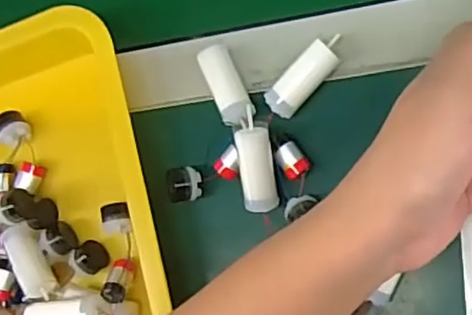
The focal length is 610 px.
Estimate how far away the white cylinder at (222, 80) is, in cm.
38.5
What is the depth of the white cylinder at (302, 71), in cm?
37.0
